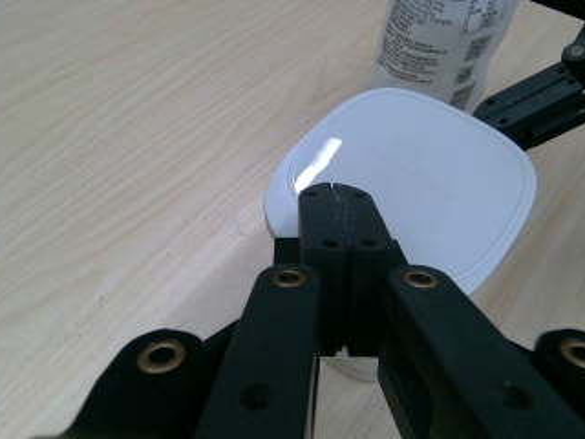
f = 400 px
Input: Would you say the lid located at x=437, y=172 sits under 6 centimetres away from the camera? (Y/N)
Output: N
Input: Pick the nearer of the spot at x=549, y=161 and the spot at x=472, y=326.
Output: the spot at x=472, y=326
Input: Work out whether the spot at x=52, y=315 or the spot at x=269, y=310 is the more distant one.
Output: the spot at x=52, y=315
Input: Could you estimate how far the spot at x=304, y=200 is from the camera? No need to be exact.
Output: approximately 10 centimetres
